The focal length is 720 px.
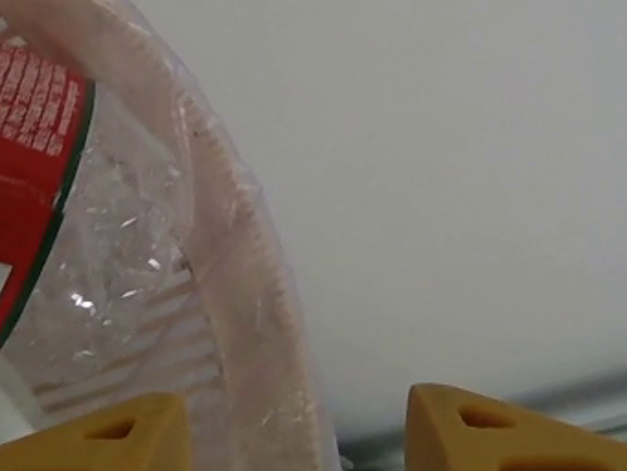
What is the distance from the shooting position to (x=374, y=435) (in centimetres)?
100.7

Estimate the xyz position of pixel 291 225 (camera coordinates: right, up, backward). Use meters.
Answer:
(-0.019, 0.009, -0.607)

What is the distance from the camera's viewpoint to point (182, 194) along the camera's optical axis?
169 mm

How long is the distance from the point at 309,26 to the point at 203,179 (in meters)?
0.294

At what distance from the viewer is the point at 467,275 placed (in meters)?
0.695

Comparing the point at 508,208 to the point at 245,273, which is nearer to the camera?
the point at 245,273

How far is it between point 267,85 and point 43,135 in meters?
0.355

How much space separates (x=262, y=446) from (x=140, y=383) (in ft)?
0.110

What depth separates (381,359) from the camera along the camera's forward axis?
829 mm

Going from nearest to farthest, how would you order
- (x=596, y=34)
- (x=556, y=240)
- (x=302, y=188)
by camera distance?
(x=596, y=34) → (x=302, y=188) → (x=556, y=240)

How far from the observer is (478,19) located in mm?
448

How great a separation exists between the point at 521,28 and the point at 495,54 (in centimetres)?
2.4

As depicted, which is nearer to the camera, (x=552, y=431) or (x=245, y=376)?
(x=552, y=431)

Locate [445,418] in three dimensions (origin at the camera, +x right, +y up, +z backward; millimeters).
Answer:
(15, -20, -83)

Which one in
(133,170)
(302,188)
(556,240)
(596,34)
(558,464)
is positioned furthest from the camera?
(556,240)

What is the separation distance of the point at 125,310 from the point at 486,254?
1.770 ft

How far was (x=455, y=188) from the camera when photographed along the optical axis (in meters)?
0.586

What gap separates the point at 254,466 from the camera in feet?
0.511

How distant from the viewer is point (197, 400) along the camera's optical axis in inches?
6.56

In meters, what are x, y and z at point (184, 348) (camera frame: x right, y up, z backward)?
(-0.031, -0.027, -0.173)

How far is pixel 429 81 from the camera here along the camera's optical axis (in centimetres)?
48.9

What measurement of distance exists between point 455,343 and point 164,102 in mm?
693

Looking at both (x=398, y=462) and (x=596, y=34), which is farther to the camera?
(x=398, y=462)
